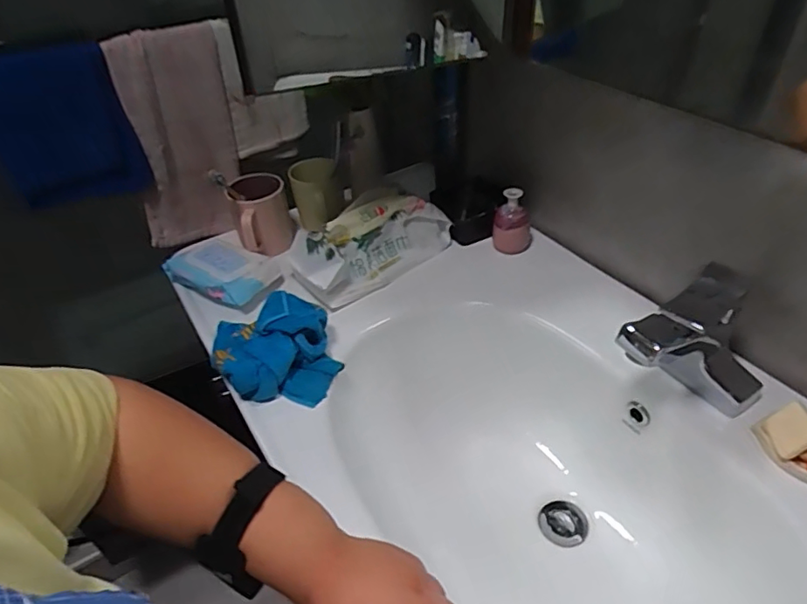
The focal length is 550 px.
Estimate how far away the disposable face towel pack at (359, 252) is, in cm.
79.2
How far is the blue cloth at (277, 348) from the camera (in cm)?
65.1
